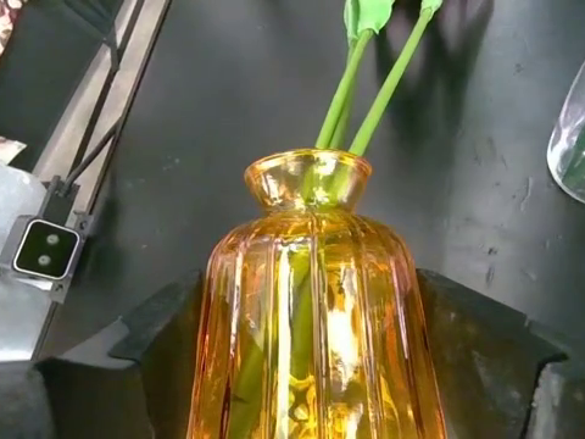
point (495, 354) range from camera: 7 centimeters
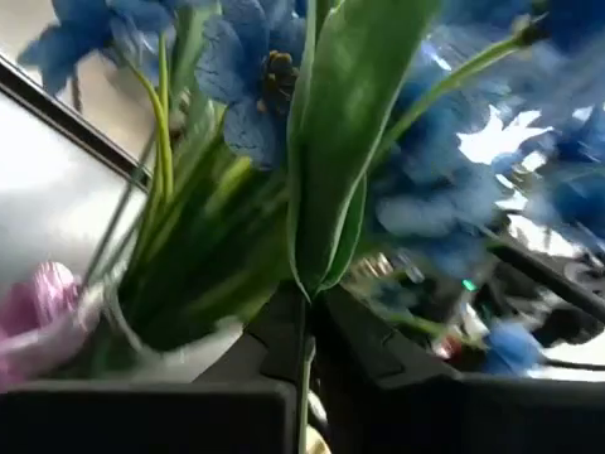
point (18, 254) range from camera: 30 centimeters
